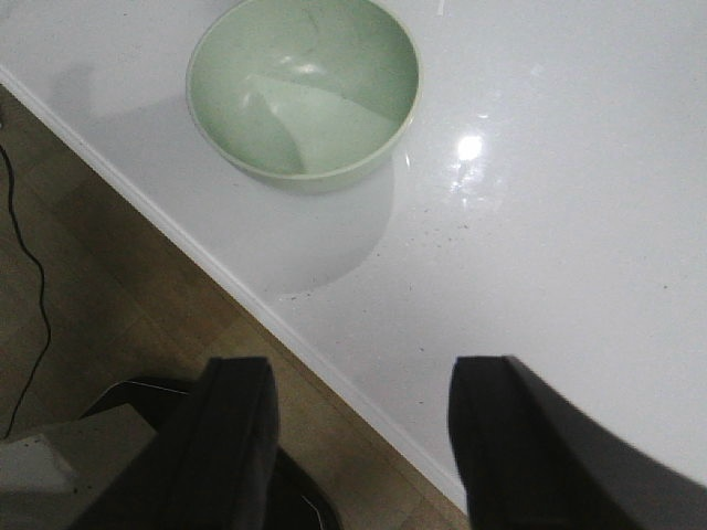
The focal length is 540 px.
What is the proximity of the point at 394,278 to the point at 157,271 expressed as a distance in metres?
0.945

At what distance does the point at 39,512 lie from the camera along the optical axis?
580 mm

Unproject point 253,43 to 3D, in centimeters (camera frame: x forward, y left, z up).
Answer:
(34.3, 6.0, 13.1)

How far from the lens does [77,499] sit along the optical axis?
0.628 meters

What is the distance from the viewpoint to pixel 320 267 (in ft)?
1.096

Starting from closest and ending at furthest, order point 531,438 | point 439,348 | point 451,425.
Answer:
point 531,438 < point 451,425 < point 439,348

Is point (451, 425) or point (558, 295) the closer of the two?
point (451, 425)

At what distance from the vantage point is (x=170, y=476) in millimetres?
76

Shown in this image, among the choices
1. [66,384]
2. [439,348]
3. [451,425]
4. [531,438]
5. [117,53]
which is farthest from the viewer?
[66,384]

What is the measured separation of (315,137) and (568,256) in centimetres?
17.6

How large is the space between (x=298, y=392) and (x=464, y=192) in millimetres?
802

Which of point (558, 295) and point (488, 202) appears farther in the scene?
point (488, 202)

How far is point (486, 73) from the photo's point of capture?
0.384 metres

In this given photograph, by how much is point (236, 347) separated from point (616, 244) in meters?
0.882

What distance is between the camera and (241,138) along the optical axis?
0.341 m

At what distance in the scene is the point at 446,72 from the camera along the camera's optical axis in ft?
1.261

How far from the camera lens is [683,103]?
371 millimetres

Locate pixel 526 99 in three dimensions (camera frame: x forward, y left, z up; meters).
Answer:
(0.375, -0.121, 0.105)

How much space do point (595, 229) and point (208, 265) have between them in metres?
0.242

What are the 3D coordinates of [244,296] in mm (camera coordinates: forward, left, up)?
(329, 64, -27)

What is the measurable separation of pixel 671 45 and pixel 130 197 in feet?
1.274

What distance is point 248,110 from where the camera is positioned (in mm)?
349
